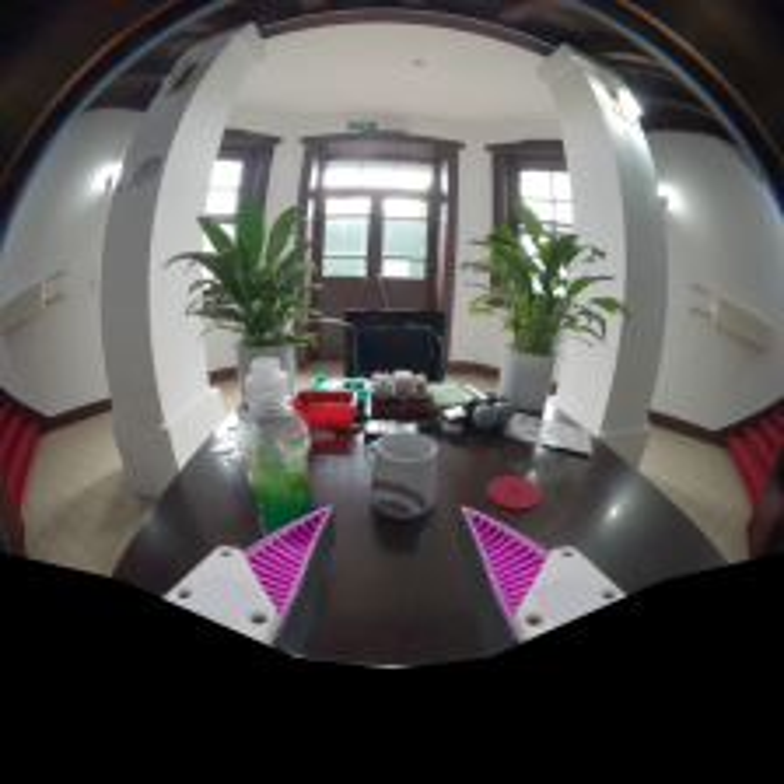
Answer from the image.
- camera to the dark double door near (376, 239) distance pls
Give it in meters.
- about 3.605 meters
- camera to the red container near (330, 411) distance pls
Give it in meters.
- about 0.622 meters
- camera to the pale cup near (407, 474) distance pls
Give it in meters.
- about 0.376 meters
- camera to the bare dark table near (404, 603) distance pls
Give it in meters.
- about 0.262 meters
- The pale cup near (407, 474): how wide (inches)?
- about 3.3 inches
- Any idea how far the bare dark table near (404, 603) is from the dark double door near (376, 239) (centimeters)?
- about 398.9 centimeters
